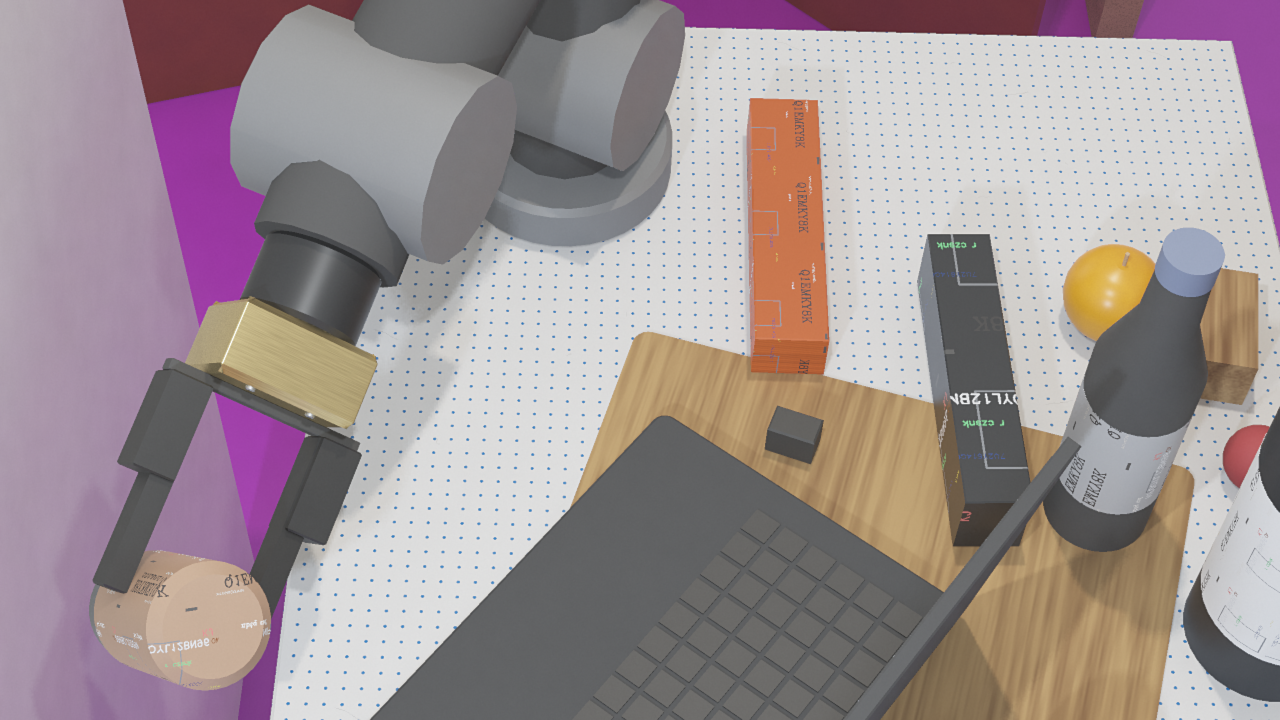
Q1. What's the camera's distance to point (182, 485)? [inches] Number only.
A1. 64.9

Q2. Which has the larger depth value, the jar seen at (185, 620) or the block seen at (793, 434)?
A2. block

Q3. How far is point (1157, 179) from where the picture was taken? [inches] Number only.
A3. 52.7

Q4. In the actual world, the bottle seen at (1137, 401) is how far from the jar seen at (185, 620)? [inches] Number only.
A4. 19.1

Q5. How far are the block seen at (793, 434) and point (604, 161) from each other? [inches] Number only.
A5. 7.9

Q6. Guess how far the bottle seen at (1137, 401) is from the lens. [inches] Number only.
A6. 41.5

